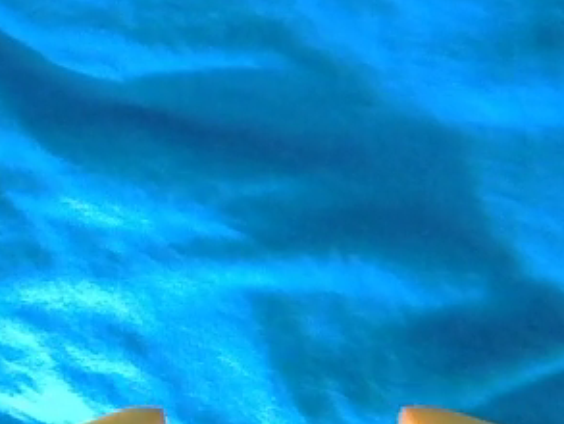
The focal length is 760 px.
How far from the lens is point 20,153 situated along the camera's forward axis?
201 millimetres

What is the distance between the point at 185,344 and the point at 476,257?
3.15 inches

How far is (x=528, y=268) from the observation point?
0.142 metres

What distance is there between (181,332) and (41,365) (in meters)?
0.062

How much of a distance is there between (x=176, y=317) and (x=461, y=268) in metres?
0.076

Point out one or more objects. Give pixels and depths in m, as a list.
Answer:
- flat blue shirt (268, 43): 0.155 m

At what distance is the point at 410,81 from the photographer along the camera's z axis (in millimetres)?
143

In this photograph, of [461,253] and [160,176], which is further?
[160,176]

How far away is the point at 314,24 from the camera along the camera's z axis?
5.84 inches

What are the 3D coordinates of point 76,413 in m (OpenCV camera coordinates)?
(-0.061, 0.060, 0.227)

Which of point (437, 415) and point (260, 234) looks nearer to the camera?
point (437, 415)

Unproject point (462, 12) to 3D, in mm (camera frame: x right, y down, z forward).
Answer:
(32, -35, 132)

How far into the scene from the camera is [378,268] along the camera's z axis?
156 mm

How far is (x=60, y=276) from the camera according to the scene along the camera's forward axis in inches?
8.20

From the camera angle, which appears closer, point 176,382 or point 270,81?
point 270,81

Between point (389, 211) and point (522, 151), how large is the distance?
1.16 inches

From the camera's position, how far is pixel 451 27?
0.440 ft

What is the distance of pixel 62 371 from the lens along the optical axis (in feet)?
0.731
